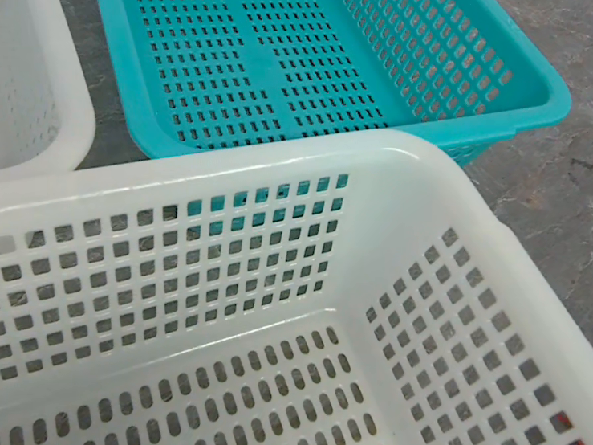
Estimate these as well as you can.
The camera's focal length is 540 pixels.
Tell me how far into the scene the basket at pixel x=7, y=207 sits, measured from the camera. about 19.3cm
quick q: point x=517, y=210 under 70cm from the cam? yep
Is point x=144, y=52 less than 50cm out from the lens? yep
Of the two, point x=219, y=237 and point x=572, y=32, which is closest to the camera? point x=219, y=237
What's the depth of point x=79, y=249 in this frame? about 21.5cm
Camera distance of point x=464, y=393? about 25.3cm
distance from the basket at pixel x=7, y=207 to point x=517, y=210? about 35.2cm
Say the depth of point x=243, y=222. about 24.9cm
